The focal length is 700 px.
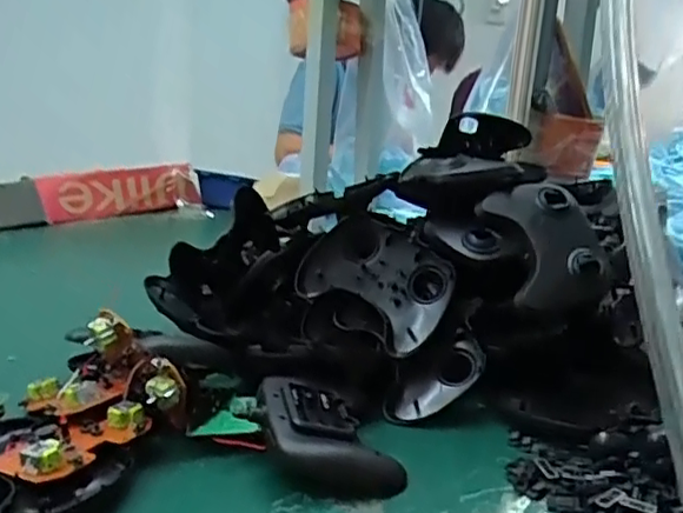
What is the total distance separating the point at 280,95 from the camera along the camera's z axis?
1.60 meters

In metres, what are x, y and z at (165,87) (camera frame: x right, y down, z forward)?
(-0.448, -0.430, 1.777)

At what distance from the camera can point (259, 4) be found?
4.304 ft

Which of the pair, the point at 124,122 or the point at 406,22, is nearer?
the point at 406,22

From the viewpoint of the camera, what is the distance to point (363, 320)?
0.58 meters

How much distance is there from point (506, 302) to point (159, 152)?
63.63 inches

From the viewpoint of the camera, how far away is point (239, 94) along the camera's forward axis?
5.496 ft

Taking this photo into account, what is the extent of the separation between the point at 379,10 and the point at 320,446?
2.492 ft

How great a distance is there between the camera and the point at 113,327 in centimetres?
47.9

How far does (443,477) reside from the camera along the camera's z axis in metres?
0.46

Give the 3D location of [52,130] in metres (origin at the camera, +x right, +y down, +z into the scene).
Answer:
(-0.832, -0.365, 2.009)

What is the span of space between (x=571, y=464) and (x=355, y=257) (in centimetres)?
24.4

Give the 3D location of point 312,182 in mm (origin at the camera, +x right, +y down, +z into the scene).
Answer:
(-44, -111, 1055)

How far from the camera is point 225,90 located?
167.9 cm

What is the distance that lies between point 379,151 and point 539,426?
2.345 ft

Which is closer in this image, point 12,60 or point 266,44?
point 266,44

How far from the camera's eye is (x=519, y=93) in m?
0.77

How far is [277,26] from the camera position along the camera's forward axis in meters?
1.34

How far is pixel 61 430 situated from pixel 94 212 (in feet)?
2.58

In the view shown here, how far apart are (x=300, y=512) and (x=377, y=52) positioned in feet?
2.59

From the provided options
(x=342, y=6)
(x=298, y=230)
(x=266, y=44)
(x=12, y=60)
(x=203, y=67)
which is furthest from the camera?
(x=12, y=60)

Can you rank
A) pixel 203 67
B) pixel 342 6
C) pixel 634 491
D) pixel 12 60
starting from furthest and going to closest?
pixel 12 60 → pixel 203 67 → pixel 342 6 → pixel 634 491

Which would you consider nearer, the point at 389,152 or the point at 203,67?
the point at 389,152
